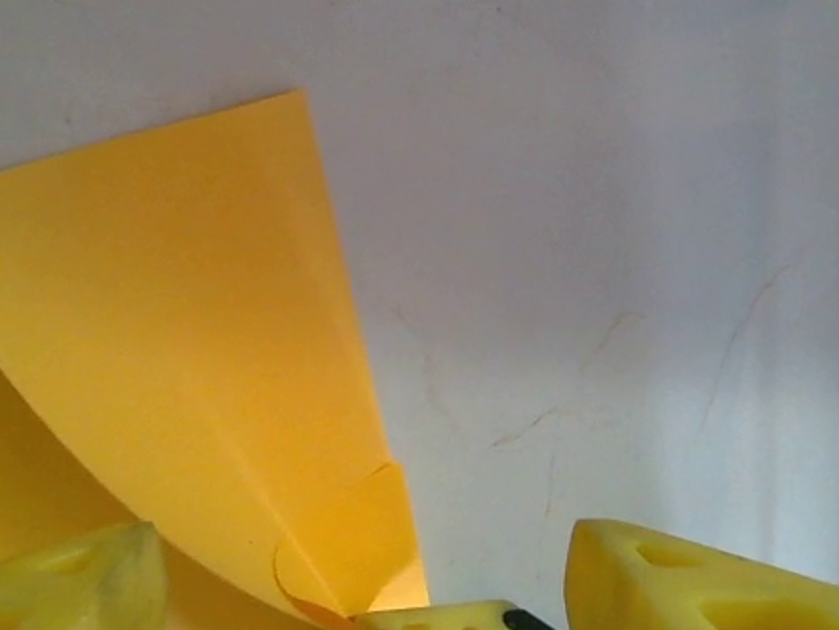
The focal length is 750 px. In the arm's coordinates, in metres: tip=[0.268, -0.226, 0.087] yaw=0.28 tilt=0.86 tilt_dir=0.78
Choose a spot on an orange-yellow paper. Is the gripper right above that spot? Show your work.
Orange-yellow paper: at (109, 330)
Spot straight below the gripper: (102, 445)
Error right in the image: about 0.002 m
Error up in the image: about 0.022 m
Image right, in the arm's axes = (cos(yaw), sin(yaw)) = (cos(0.28), sin(0.28)) = (0.961, 0.276)
Image up, in the arm's axes = (-sin(yaw), cos(yaw)) = (-0.276, 0.961)
Move = error right * image right + error up * image up = 0.002 * (0.961, 0.276) + 0.022 * (-0.276, 0.961) = (-0.004, 0.022) m
Goal = tip + move = (0.268, -0.226) + (-0.004, 0.022) = (0.264, -0.204) m
Distance to move = sqrt((-0.004)^2 + 0.022^2) = 0.022 m
Lined up (within 0.02 m)? 0.022 >= 0.02, so no
